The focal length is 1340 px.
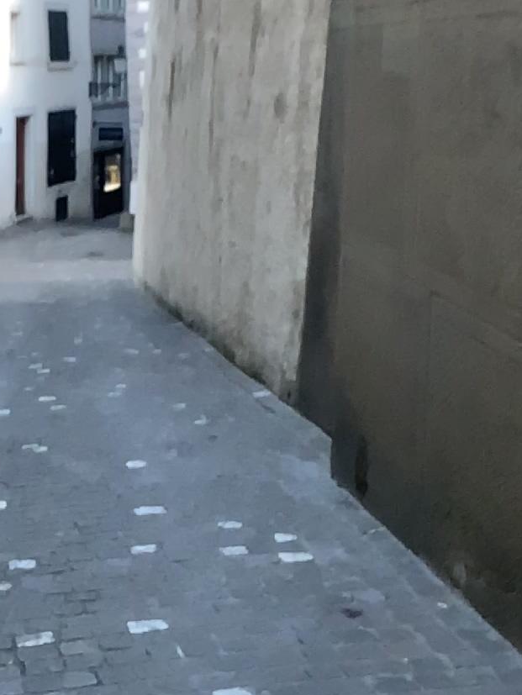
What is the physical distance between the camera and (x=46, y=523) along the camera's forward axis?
15.4 ft

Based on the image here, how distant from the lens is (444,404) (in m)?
4.13

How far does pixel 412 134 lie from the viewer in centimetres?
435

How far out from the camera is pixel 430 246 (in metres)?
4.19

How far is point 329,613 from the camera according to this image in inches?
151

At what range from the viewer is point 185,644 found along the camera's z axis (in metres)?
3.57
